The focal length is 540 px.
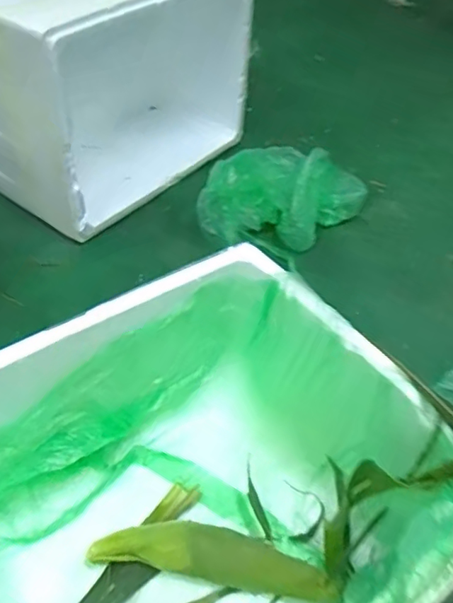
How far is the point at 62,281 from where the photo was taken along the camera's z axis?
1.143 metres

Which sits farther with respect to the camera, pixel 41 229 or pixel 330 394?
pixel 41 229

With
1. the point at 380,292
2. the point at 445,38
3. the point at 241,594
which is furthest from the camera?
the point at 445,38

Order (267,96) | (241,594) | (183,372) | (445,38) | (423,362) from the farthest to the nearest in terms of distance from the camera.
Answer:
(445,38), (267,96), (423,362), (183,372), (241,594)

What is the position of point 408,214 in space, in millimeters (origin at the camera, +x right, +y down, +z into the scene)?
(436, -210, 1321)

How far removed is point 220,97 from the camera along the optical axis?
1.418m

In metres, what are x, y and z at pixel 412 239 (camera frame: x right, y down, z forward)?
(0.424, -0.141, 1.257)

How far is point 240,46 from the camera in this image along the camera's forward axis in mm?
1329

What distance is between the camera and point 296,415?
2.613 ft

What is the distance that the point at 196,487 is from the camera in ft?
2.598

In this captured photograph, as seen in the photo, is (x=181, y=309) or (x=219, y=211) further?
(x=219, y=211)

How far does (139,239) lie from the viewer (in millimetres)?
1210

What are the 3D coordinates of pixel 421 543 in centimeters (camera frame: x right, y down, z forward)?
(16.3, 20.2, 46.5)

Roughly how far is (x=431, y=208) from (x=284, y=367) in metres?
0.777

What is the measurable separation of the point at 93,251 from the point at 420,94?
1.305 m

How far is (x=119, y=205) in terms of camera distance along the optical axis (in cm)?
118.7

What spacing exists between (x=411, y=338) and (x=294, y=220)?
33.9 centimetres

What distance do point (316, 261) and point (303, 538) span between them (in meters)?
0.591

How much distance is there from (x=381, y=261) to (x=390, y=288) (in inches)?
3.17

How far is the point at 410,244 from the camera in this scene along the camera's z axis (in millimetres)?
1249

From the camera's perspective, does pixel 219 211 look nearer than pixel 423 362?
No

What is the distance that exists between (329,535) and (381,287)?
1.917 feet

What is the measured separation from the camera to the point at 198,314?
0.739 m
